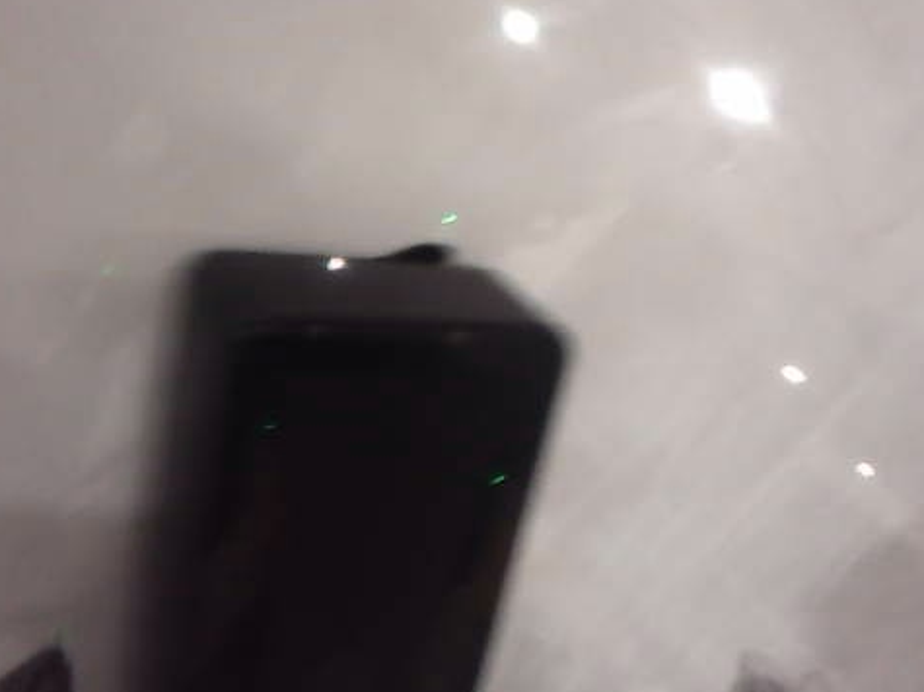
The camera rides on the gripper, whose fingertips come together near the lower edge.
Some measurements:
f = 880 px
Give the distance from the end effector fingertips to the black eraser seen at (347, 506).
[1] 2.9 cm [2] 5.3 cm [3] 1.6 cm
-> [1]
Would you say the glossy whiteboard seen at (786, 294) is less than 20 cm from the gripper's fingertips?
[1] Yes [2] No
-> [1]
